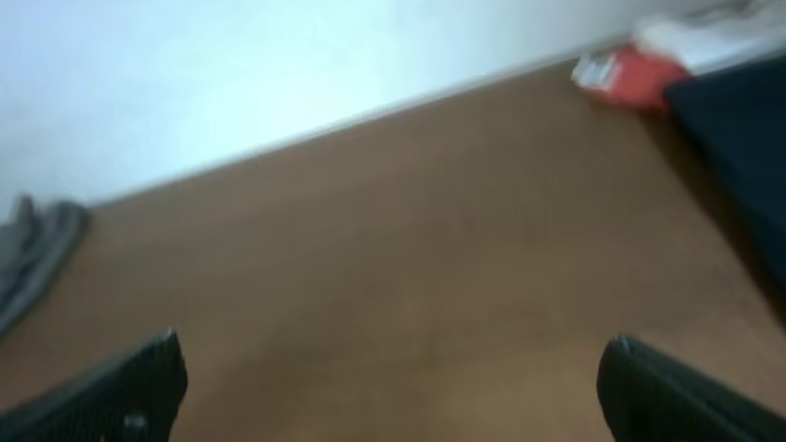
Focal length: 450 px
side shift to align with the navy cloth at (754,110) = right 30.2 cm
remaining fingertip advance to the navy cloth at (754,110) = 29.8 cm
